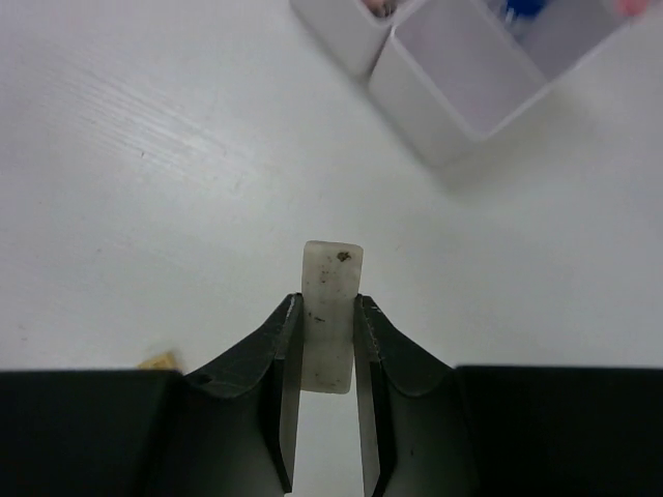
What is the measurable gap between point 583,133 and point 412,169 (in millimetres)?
165

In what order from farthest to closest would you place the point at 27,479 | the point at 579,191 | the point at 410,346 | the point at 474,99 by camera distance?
the point at 579,191 > the point at 474,99 > the point at 410,346 > the point at 27,479

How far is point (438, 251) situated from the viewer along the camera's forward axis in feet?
1.049

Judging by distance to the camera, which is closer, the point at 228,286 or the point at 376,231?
the point at 228,286

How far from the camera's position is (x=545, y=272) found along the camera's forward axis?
33.3 cm

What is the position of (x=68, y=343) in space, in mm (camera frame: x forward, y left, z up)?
(269, 172, -64)

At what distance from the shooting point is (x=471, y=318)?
31.7 centimetres

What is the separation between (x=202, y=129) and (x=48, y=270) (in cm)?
14.3

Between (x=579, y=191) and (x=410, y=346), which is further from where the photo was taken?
(x=579, y=191)

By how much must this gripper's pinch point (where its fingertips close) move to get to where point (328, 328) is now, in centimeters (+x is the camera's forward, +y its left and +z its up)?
(-1.0, 0.0, -0.7)

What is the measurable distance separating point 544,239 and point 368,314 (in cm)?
27.6

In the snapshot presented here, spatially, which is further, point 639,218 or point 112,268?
point 639,218

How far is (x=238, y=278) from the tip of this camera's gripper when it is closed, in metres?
0.157

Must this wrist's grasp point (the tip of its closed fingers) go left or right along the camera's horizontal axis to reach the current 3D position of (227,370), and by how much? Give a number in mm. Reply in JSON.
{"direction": "left", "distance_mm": 20}

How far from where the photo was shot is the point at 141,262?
283 mm

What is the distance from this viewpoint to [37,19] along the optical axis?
0.955 ft

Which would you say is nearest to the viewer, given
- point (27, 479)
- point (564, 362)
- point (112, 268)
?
point (27, 479)

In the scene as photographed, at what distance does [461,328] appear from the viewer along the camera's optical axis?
31.5 centimetres

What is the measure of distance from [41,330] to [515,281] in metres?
0.347

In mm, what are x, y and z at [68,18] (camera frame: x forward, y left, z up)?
(295, 189, 167)

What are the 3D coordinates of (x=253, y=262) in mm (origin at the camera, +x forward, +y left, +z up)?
(295, 54, -11)

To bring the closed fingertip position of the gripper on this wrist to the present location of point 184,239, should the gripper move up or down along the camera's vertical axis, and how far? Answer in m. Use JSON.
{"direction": "up", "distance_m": 0.026}

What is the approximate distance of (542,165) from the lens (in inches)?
13.57

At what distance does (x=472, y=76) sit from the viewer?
28.9 centimetres

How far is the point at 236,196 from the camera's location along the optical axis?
299 mm

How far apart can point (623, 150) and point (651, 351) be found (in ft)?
0.576

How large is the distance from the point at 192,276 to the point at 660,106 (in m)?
0.439
